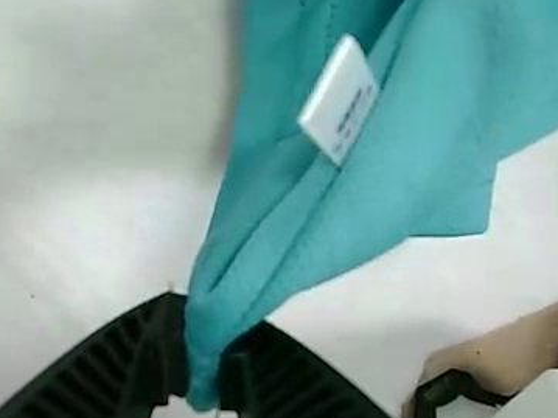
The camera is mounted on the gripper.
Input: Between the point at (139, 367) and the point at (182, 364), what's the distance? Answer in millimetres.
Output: 17mm
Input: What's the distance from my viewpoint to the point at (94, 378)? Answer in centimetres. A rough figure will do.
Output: 11cm
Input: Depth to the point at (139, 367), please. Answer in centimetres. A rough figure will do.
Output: 11cm
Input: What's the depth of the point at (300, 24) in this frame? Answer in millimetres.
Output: 145mm
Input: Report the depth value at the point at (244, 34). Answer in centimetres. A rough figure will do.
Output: 15cm
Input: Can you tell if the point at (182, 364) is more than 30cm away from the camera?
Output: no
